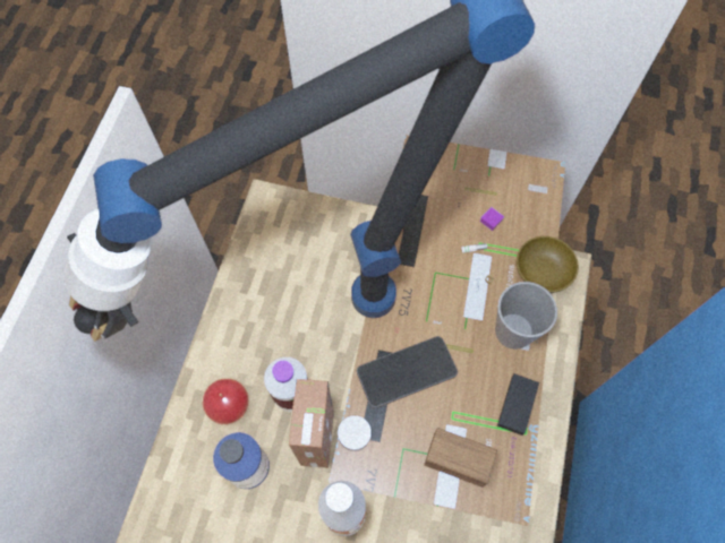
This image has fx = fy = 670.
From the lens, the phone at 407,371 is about 1.056 m away.
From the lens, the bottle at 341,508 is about 0.762 m away.
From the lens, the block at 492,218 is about 1.160 m away.
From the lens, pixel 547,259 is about 1.139 m away.
